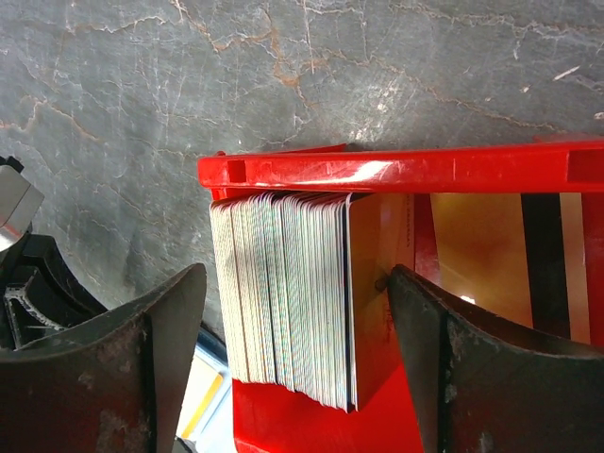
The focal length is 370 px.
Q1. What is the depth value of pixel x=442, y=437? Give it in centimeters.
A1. 9.4

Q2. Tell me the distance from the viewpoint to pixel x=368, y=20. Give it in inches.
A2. 6.3

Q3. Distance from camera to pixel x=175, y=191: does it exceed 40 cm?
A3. No

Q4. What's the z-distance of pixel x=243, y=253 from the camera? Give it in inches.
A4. 6.0

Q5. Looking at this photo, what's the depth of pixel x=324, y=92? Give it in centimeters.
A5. 17.9

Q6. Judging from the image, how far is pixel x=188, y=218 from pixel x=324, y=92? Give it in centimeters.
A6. 12.3

